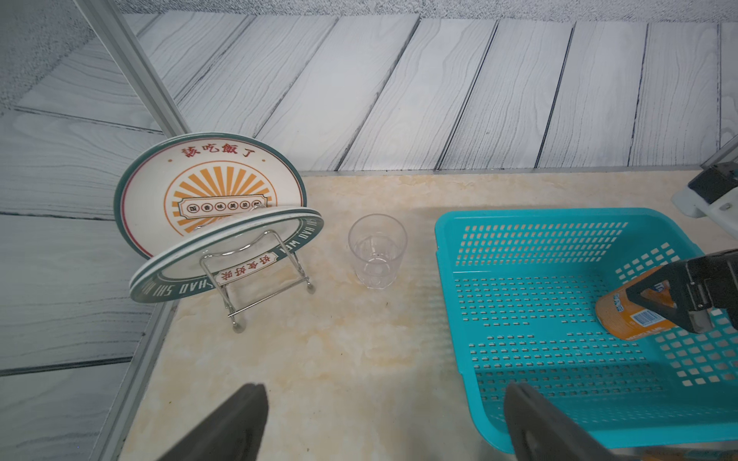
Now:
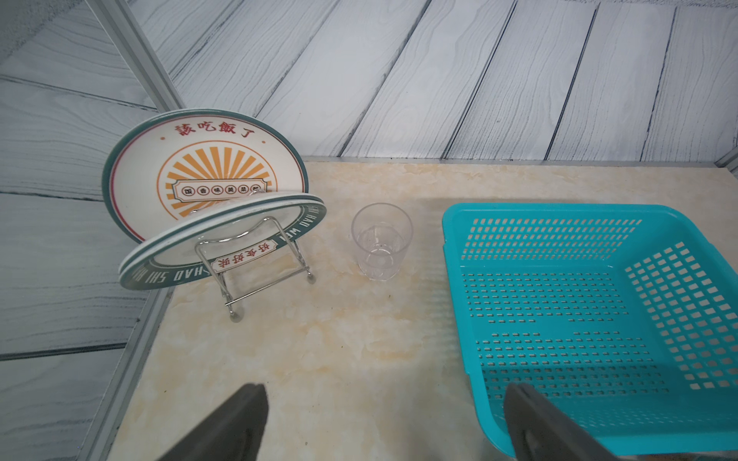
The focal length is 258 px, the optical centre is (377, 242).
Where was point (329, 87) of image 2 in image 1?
[325, 105]
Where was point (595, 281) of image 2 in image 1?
[587, 283]
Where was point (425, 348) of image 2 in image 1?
[422, 353]
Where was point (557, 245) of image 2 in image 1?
[547, 249]
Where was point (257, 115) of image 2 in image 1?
[257, 135]
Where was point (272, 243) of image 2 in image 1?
[273, 255]
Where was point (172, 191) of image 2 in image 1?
[178, 209]
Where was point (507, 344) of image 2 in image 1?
[502, 347]
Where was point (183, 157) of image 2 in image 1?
[189, 177]
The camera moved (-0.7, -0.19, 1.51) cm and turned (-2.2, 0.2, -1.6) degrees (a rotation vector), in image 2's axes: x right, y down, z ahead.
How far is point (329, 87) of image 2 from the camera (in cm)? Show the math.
Same point in image 1: (325, 105)
Lens distortion: small, but non-square pixels can throw off triangulation
Estimated depth ≈ 45.0 cm
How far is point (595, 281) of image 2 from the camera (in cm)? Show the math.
Same point in image 1: (587, 283)
Lens distortion: small
With the camera's turn undone = (587, 283) rotated by (2.2, -0.2, 1.6) degrees = (583, 279)
Shift in x = 583 - 595 = -12 px
Pixels from centre = 583 - 377 = 206 px
Depth = (focal length * move right - pixels from centre * move ahead) / shift = (258 * (-0.7) - 206 * 1.51) / (-12) = (-180.6 - 311.06) / (-12) = -491.66 / (-12) = 41.0 cm
